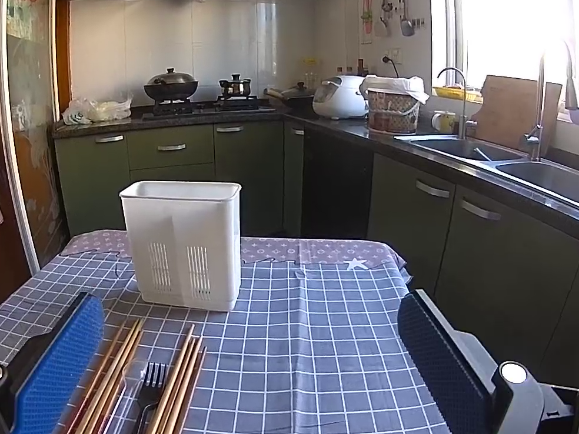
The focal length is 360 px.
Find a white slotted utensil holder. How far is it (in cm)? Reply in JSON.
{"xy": [183, 245], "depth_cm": 43.2}
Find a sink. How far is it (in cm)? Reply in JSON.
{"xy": [544, 174], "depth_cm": 85.8}
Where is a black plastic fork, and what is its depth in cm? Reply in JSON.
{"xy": [138, 421], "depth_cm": 28.4}
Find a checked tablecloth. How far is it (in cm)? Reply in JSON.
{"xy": [309, 374], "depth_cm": 34.7}
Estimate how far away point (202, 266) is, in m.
0.44
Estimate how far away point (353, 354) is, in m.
0.37
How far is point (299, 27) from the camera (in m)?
2.41
